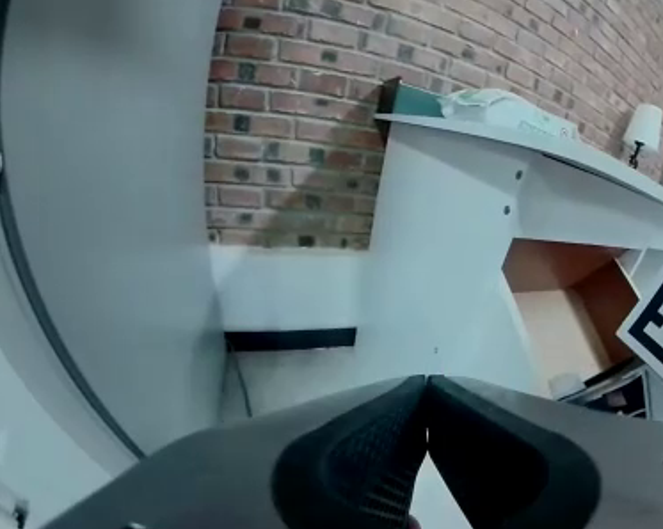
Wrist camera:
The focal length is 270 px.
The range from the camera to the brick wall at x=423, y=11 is 49.3cm.
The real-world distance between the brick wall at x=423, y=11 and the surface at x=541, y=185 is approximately 65.6cm.
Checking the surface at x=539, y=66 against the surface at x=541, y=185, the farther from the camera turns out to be the surface at x=539, y=66.
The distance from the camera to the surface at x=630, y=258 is 26.2cm.
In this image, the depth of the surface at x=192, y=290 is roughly 60.7cm.
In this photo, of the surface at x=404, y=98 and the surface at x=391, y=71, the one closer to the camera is the surface at x=404, y=98.
